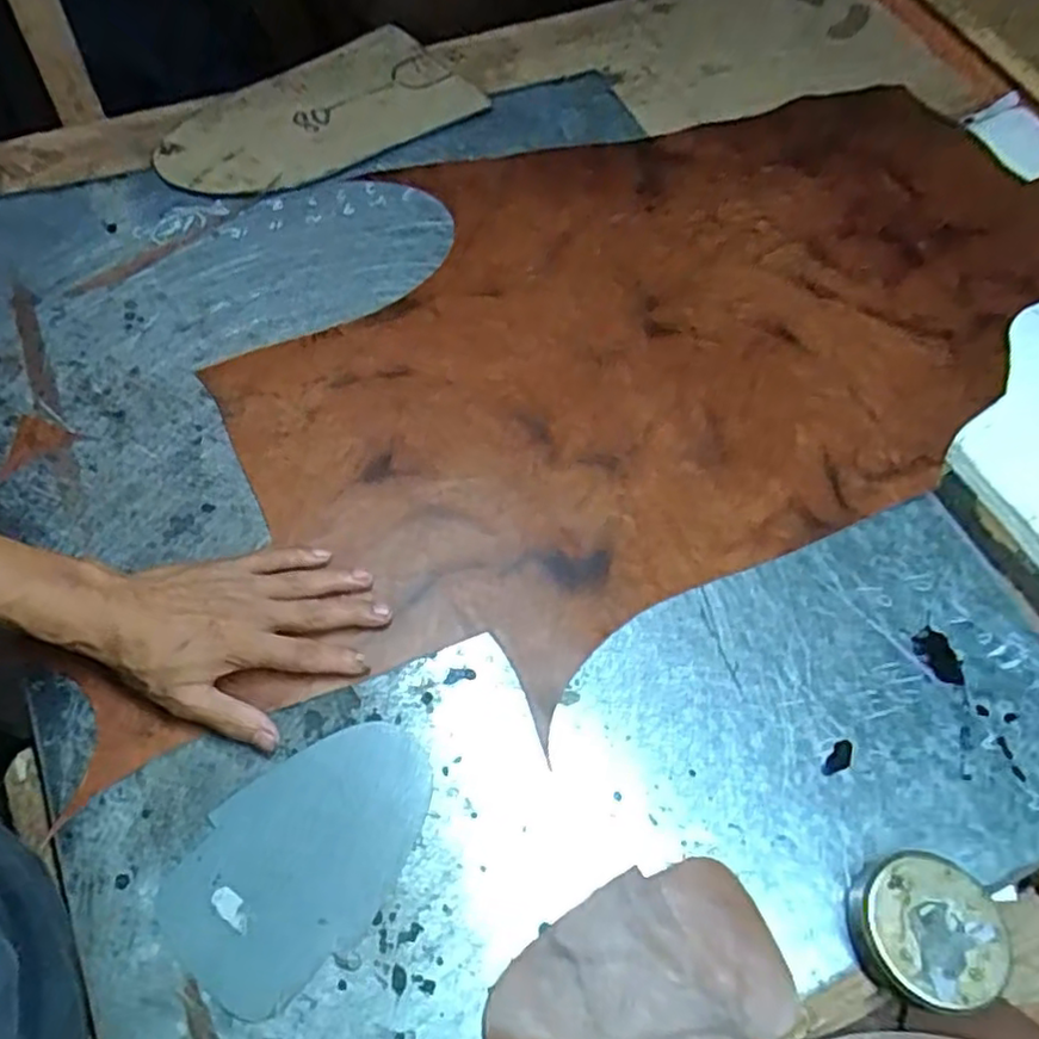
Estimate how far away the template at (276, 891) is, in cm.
43.5
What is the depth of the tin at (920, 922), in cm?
42.7
